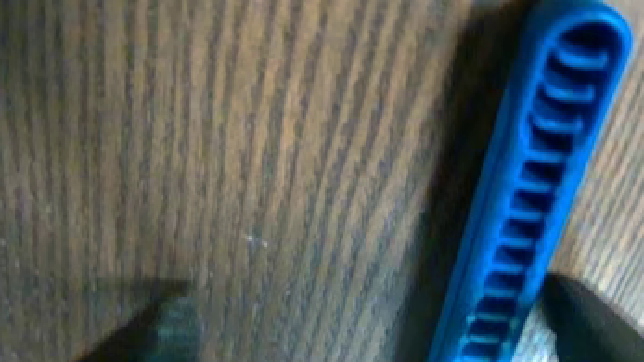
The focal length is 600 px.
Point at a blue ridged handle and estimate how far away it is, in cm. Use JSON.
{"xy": [574, 47], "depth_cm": 6.8}
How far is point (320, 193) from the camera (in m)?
0.087
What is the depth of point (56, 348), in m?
0.100
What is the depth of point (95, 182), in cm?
8.6
